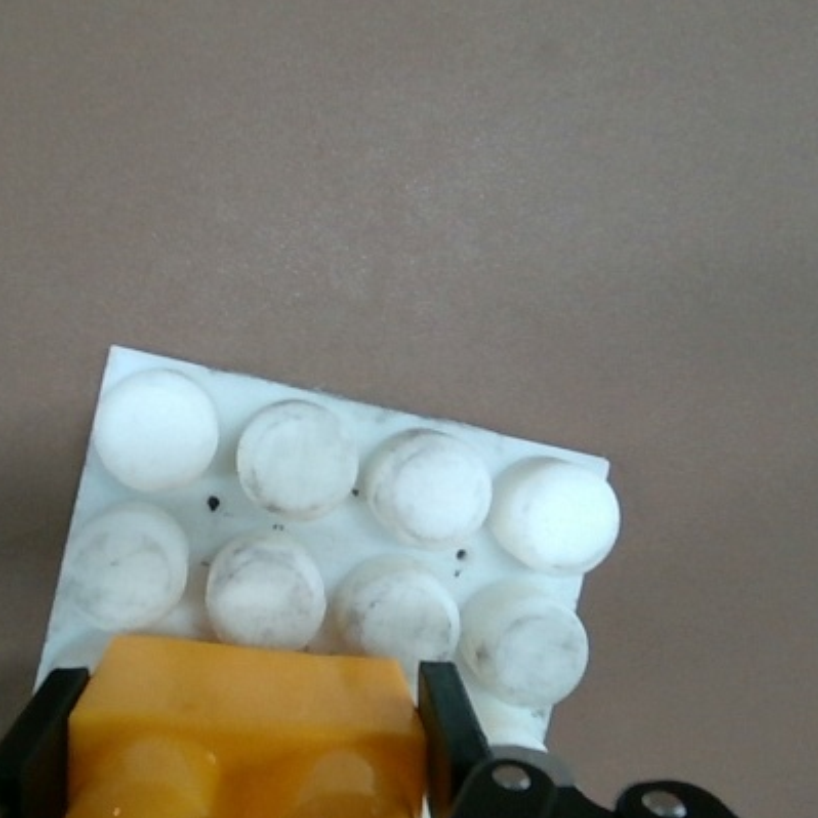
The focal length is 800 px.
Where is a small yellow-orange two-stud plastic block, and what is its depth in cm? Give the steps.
Position in the image: (242, 759)
Opposite edges: (68, 758), (423, 758)
Size in pixels = 423 - 68 = 355 px
Actual size ≈ 6.2 cm
Depth = focal length · actual size / size in pixels = 800 · 6.2 / 355 = 14.0 cm
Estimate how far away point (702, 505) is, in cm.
21.1
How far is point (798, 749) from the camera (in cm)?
21.7
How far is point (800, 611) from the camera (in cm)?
21.5
